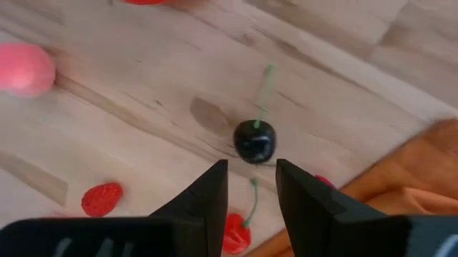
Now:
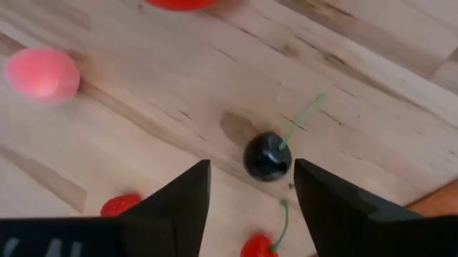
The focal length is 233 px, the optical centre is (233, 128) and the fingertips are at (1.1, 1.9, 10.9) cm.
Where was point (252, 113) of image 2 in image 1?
[220, 99]
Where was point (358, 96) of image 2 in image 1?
[310, 78]
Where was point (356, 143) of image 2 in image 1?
[311, 121]
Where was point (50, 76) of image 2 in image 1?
[25, 69]
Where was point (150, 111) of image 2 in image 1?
[125, 101]
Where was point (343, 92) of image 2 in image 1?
[297, 76]
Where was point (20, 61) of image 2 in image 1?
out of view
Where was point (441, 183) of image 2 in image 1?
[384, 153]
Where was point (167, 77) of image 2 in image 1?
[139, 68]
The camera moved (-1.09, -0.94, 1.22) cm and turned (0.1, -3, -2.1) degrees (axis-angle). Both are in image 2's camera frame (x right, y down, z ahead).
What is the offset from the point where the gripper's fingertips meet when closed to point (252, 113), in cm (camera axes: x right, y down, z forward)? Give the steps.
Same point in image 1: (220, 99)
Lens distortion: small
Without the rotation = (220, 99) rotated by (-0.1, 3, 2.1) degrees = (233, 99)
Parallax in x = 233 − 252 = -19 px
Pixels from centre = 233 − 233 = 0 px
Depth = (focal length × move right − pixels from centre × move ahead) ÷ parallax = (233 × (-1.09) − 0 × 1.22) ÷ (-19) = (-253.97 − 0) ÷ (-19) = -253.97 ÷ (-19) = 13.4 cm
Right of the camera = (x − centre x) × depth ÷ focal length = (252 − 233) × 13.4 ÷ 233 = 1.1 cm
Down from the camera = (y − centre y) × depth ÷ focal length = (113 − 128) × 13.4 ÷ 233 = -0.9 cm
Offset = (right, down, depth) − fingertips = (1.1, -0.9, 13.4) − (1.1, 1.9, 10.9) = (0.0, -2.8, 2.5) cm
Is that point where the fingertips would close? no
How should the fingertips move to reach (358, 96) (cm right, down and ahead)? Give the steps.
Same point in image 1: (310, 78)
Lens distortion: small
Without the rotation = (310, 78) rotated by (-0.1, 3, 2.1) degrees = (326, 81)
Parallax in x = 326 − 358 = -32 px
Pixels from centre = 326 − 233 = 93 px
Depth = (focal length × move right − pixels from centre × move ahead) ÷ parallax = (233 × (-1.09) − 93 × 1.22) ÷ (-32) = (-253.97 − 113.46) ÷ (-32) = -367.43 ÷ (-32) = 11.5 cm
Right of the camera = (x − centre x) × depth ÷ focal length = (358 − 233) × 11.5 ÷ 233 = 6.2 cm
Down from the camera = (y − centre y) × depth ÷ focal length = (96 − 128) × 11.5 ÷ 233 = -1.6 cm
Offset = (right, down, depth) − fingertips = (6.2, -1.6, 11.5) − (1.1, 1.9, 10.9) = (5.1, -3.5, 0.6) cm
Is that point where the fingertips would close? no
